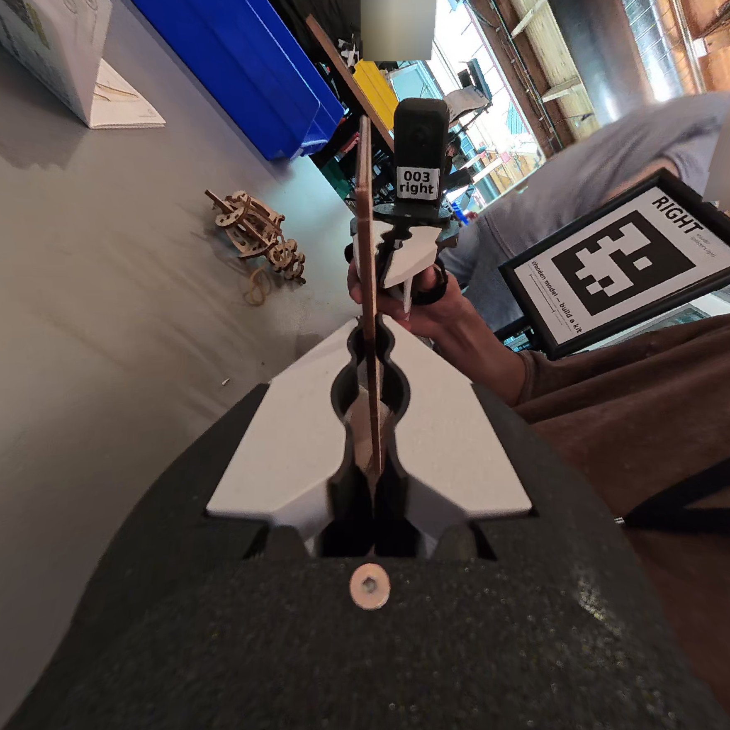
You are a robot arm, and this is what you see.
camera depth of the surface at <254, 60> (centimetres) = 37.9
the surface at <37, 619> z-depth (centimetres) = 11.1
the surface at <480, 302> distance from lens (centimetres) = 104.5
